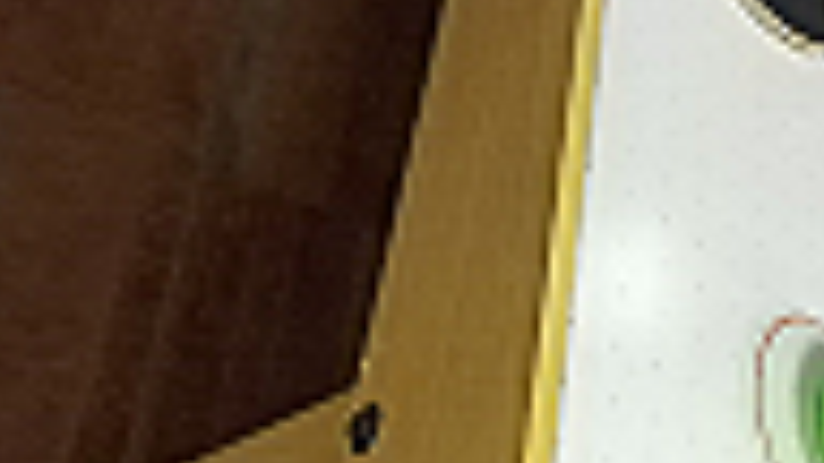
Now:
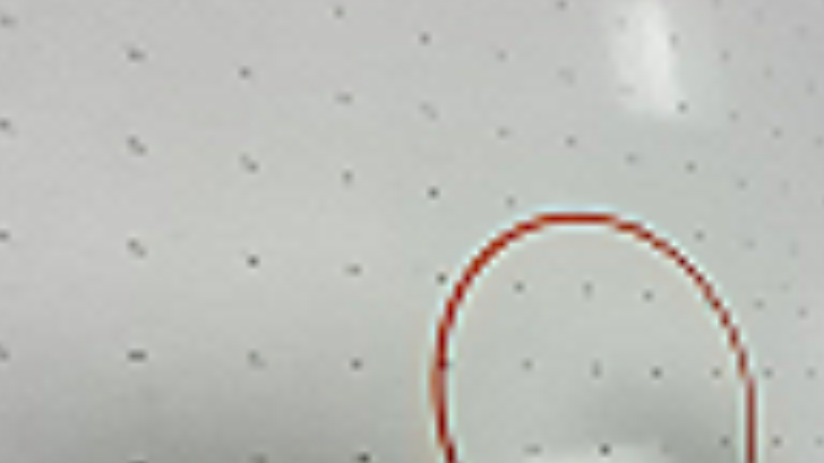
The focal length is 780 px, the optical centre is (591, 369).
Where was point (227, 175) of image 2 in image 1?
[666, 232]
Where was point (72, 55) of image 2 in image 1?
[620, 157]
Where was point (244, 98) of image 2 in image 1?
[674, 198]
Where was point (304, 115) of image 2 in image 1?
[693, 215]
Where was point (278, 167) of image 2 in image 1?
[683, 235]
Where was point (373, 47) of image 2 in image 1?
[720, 192]
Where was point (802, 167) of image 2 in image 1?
out of view
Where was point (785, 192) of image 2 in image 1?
out of view
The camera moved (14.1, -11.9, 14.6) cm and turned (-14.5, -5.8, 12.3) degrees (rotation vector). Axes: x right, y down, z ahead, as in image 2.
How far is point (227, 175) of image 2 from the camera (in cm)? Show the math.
In image 1: (666, 232)
Lens distortion: small
With the camera's turn undone = (666, 232) rotated by (14.5, 5.8, -12.3) degrees = (700, -12)
Parallax in x = 700 - 227 = 473 px
Pixels from centre = 700 - 591 = 109 px
Depth = (focal length * move right - pixels from centre * move ahead) / parallax = (780 * 14.1 - 109 * 14.6) / 473 = (10998 - 1591.4) / 473 = 9406.6 / 473 = 19.9 cm
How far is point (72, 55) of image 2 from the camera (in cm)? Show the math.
In image 1: (620, 157)
Lens distortion: small
With the camera's turn undone = (620, 157) rotated by (14.5, 5.8, -12.3) degrees = (633, -87)
Parallax in x = 633 - 72 = 561 px
Pixels from centre = 633 - 591 = 42 px
Depth = (focal length * move right - pixels from centre * move ahead) / parallax = (780 * 14.1 - 42 * 14.6) / 561 = (10998 - 613.2) / 561 = 10384.8 / 561 = 18.5 cm
